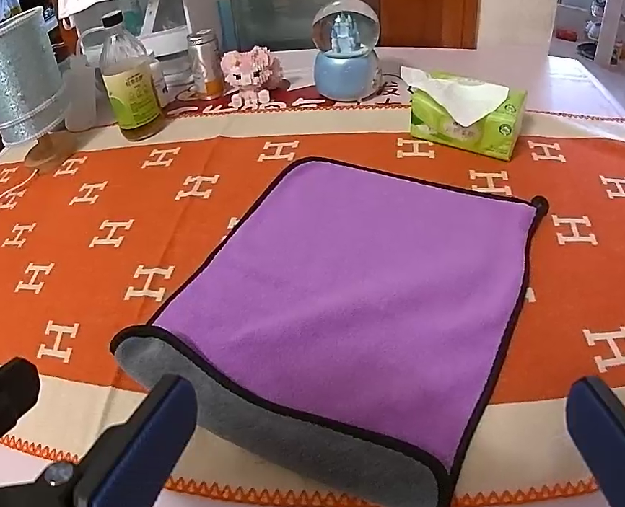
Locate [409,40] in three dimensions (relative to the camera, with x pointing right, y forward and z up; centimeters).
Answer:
(18.3, 79.9, 42.9)

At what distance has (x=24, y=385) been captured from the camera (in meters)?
0.130

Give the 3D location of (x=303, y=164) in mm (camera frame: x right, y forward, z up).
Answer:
(-12, 523, 106)

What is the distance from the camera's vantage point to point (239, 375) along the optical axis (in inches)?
13.53

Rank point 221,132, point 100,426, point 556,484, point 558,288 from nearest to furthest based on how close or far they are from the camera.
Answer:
point 556,484
point 100,426
point 558,288
point 221,132

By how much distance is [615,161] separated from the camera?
1.579 feet

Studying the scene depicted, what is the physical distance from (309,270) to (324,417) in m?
0.145

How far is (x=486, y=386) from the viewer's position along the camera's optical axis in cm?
30.9

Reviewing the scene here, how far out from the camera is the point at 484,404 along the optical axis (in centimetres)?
30.0

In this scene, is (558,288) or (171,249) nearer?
(558,288)

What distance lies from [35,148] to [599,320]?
0.847 metres

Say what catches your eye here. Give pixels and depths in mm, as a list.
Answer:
- green tissue box (467,115): 467 mm
- snow globe (348,57): 592 mm
- silvery lamp (19,78): 505 mm
- green label (131,86): 570 mm

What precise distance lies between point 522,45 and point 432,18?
195mm

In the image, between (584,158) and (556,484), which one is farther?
(584,158)

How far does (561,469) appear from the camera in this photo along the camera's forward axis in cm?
25.5

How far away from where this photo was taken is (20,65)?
1.626 ft

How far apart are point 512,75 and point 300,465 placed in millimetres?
703

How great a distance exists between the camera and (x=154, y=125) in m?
0.633
